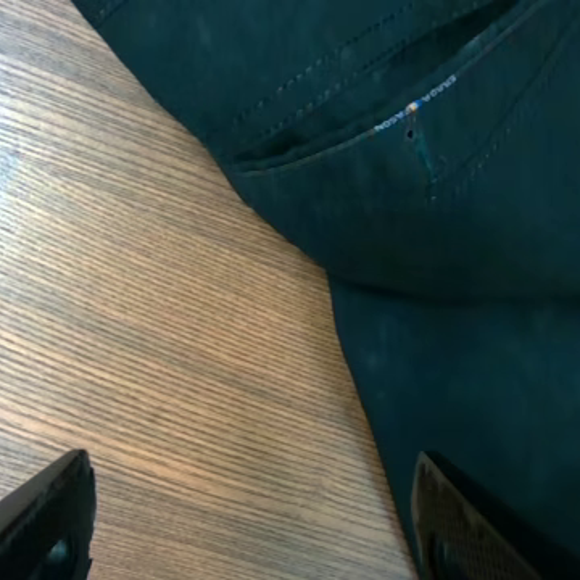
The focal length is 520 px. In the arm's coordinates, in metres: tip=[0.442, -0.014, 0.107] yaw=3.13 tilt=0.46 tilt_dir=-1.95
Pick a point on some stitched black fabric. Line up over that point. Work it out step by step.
Stitched black fabric: pixel (548, 242)
Where the gripper would land: (204, 365)
Gap right in the picture ≈ 0.101 m
Gap up in the picture ≈ 0.047 m
Picture right, in the arm's axes = (cos(yaw), sin(yaw)) = (cos(3.13), sin(3.13)) = (-1.000, 0.012)
Picture up, in the arm's axes = (-sin(yaw), cos(yaw)) = (-0.012, -1.000)
Move = gap right × picture right + gap up × picture up = 0.101 × (-1.000, 0.012) + 0.047 × (-0.012, -1.000) = (-0.102, -0.046) m
Target = tip + move = (0.442, -0.014) + (-0.102, -0.046) = (0.340, -0.060) m
Distance to move = √((-0.102)² + (-0.046)²) = 0.112 m
Lined up already (within 0.02 m)? 0.112 ≥ 0.02, so no
